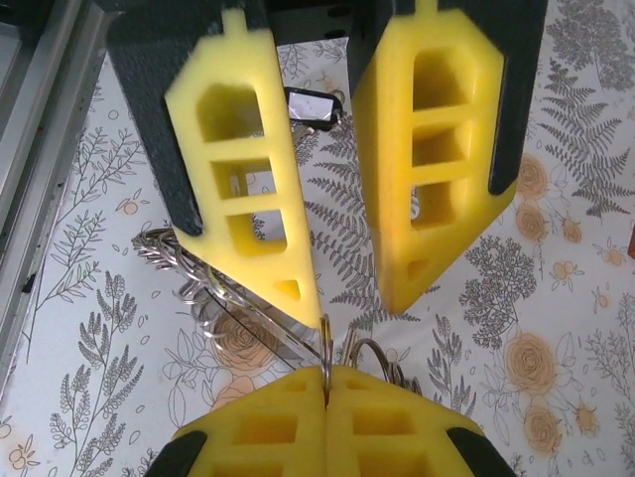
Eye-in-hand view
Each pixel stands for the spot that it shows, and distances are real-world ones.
How far do you reckon the spot at pixel x=559, y=192 is from the spot at pixel x=333, y=163? around 194 millimetres
How far do you reckon the spot at pixel x=112, y=244 is from the spot at pixel x=122, y=335? around 51 millimetres
How far do you reckon the spot at pixel x=618, y=454 is from the spot at pixel x=150, y=398? around 307 millimetres
So how far away from us is the spot at pixel x=150, y=398 in this picture? around 201 millimetres
